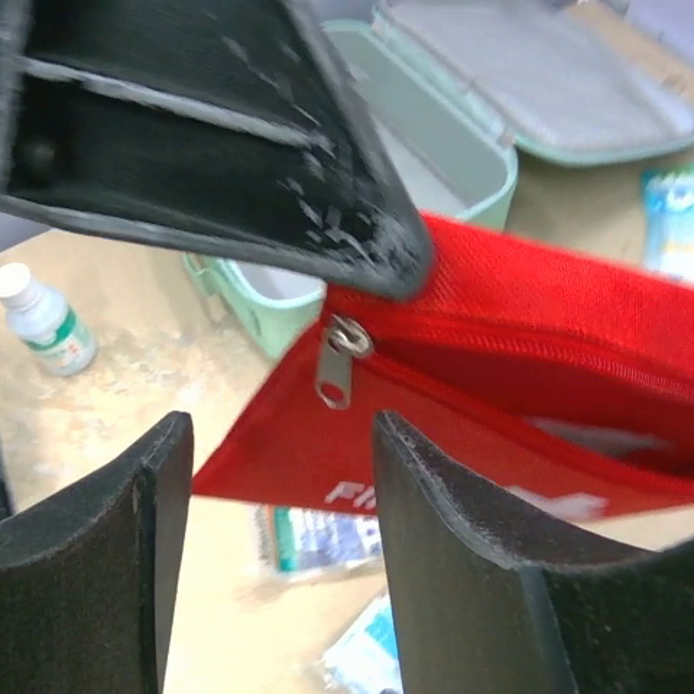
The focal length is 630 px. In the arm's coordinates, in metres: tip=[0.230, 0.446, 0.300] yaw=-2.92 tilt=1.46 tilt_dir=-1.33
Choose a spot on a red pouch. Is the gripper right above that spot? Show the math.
Red pouch: pixel (622, 393)
Going straight down, the gripper lands at: (311, 520)
Error right in the image ~ 0.083 m
Error up in the image ~ 0.007 m
Image right, in the arm's axes = (cos(yaw), sin(yaw)) = (cos(-2.92), sin(-2.92)) = (-0.976, -0.220)
Image up, in the arm's axes = (-sin(yaw), cos(yaw)) = (0.220, -0.976)
Move = error right * image right + error up * image up = 0.083 * (-0.976, -0.220) + 0.007 * (0.220, -0.976) = (-0.079, -0.025) m
New position = tip + move = (0.230, 0.446) + (-0.079, -0.025) = (0.151, 0.421) m
Length of the move = sqrt((-0.079)**2 + (-0.025)**2) = 0.083 m
Lined up (within 0.02 m)? 0.083 >= 0.02, so no
